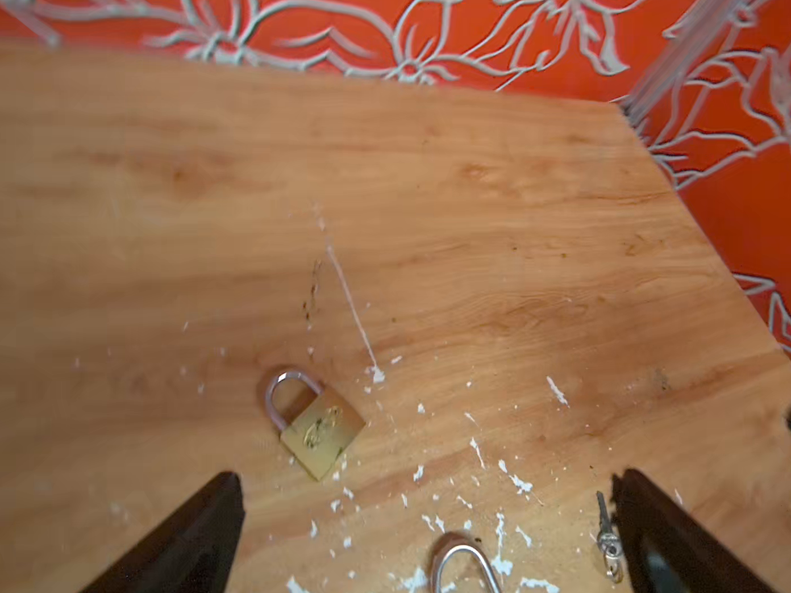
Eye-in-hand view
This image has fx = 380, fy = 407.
what sideways move puts the gripper in line with the padlock near (327,426)? Answer: Around 6.7 centimeters to the left.
In the approach direction, what's the distance between the fingertips and the padlock near (327,426)? Answer: Around 13.7 centimeters to go.
